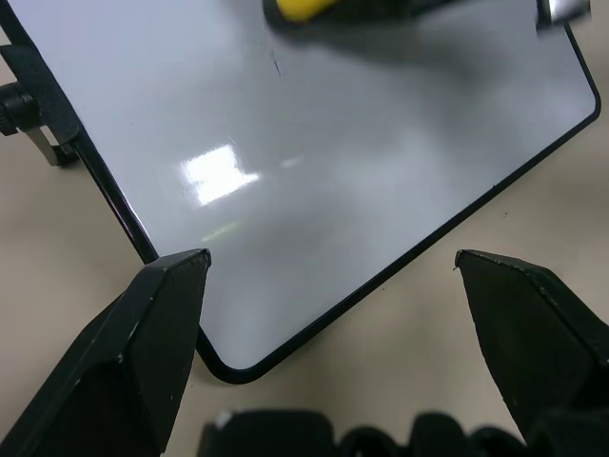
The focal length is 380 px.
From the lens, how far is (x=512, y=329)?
0.08 m

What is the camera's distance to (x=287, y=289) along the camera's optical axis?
0.14 metres

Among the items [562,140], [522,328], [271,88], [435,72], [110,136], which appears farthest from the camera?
[562,140]

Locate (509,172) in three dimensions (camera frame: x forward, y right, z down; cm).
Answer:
(19.7, 10.9, -3.1)

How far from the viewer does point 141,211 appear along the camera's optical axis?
0.403 feet

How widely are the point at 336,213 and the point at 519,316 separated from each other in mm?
85

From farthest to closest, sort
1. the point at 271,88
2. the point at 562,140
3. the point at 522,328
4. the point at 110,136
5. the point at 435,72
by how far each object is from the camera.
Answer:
the point at 562,140 → the point at 435,72 → the point at 271,88 → the point at 110,136 → the point at 522,328

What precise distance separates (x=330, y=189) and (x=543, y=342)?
0.316ft

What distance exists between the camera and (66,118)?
0.12 m

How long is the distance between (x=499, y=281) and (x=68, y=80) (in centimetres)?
13.8

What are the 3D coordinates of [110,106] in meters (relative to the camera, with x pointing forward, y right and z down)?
(0.123, -0.064, -0.041)

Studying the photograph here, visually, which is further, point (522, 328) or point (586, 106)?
point (586, 106)

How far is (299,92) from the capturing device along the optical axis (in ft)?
0.49

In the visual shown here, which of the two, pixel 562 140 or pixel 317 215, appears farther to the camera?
pixel 562 140

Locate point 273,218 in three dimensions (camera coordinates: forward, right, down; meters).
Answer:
(0.140, -0.011, -0.005)

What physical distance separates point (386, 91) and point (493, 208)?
80 mm

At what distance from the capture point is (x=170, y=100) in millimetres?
130

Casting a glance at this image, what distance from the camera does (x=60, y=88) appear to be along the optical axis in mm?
117

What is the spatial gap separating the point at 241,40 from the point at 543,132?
0.18m

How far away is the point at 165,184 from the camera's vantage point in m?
0.13

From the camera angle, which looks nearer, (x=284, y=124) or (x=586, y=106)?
(x=284, y=124)

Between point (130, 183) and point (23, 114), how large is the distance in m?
0.04

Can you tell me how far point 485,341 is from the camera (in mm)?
89
